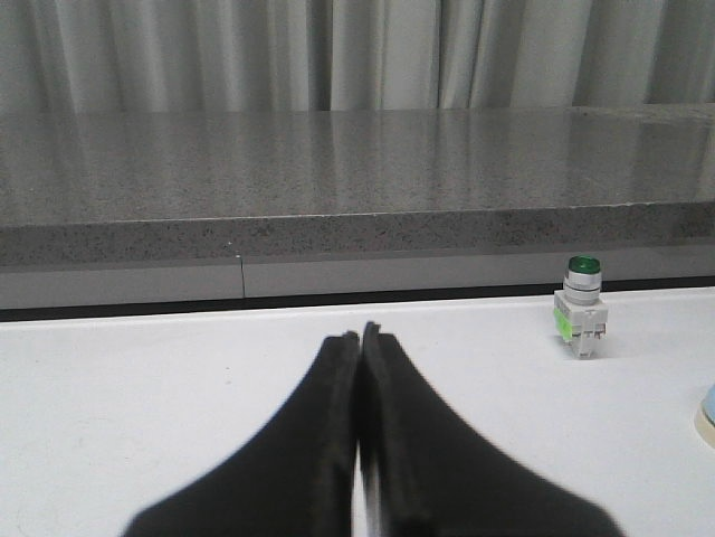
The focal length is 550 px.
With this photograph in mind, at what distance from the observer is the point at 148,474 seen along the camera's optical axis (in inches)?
13.60

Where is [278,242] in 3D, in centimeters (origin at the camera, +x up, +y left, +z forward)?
(0.1, 7.4, 50.9)

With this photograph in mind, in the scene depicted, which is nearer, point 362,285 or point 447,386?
point 447,386

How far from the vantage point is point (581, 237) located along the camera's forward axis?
531 millimetres

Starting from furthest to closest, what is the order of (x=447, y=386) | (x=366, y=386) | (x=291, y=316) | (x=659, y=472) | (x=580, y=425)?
(x=291, y=316) → (x=447, y=386) → (x=580, y=425) → (x=659, y=472) → (x=366, y=386)

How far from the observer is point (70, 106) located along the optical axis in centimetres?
107.9

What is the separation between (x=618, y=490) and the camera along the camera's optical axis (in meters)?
0.332

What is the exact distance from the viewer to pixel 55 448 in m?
0.367

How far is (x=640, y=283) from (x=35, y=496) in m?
0.557

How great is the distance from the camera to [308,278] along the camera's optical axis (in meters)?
0.538

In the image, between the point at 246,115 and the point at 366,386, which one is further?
the point at 246,115

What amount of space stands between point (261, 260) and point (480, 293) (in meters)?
0.224

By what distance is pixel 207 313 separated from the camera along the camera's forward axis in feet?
1.739

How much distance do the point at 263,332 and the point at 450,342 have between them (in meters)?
0.169

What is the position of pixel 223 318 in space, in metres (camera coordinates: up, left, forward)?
(-0.071, 0.128, 0.523)

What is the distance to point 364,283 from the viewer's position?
547 mm

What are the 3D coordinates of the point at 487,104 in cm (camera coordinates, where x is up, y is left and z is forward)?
(28.6, -26.6, 113.0)

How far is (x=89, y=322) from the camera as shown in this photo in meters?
0.517

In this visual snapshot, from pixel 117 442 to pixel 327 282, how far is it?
236 millimetres

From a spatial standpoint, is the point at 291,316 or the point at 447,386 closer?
the point at 447,386

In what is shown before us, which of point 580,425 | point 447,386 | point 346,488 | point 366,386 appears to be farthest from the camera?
point 447,386

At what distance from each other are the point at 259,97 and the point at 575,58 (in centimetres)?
64.2

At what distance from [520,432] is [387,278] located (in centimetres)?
21.0
